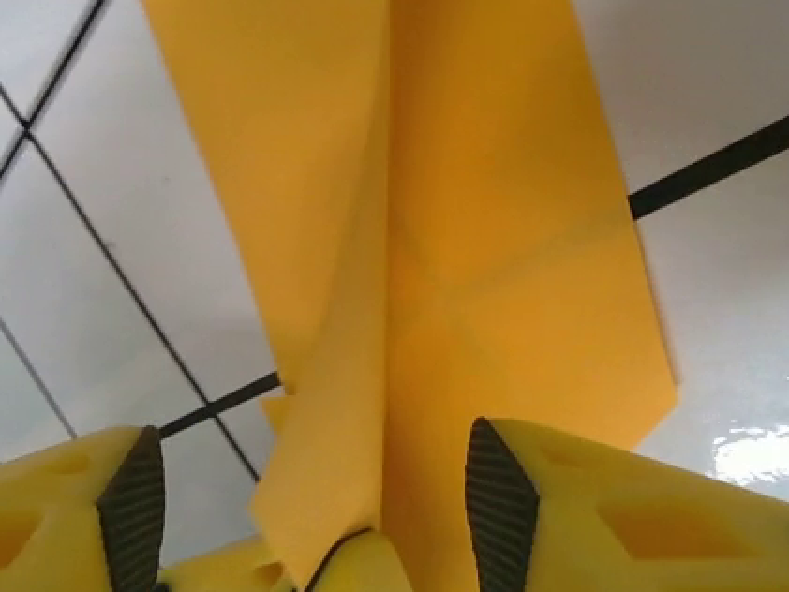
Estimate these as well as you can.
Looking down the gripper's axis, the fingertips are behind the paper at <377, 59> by 6 cm.
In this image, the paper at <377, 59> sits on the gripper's right.
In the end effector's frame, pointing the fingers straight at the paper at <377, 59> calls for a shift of 1 cm right and 3 cm up.
